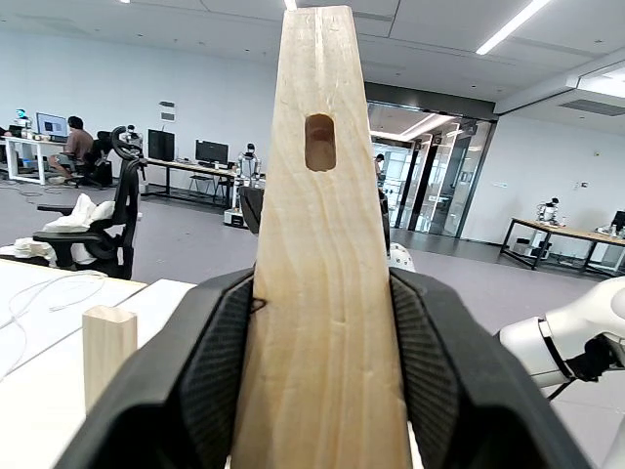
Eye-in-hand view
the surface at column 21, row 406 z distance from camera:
39.5cm
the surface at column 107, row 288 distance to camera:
72.7cm
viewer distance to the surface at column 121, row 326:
23.8cm
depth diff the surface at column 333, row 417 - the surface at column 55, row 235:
-120.7cm
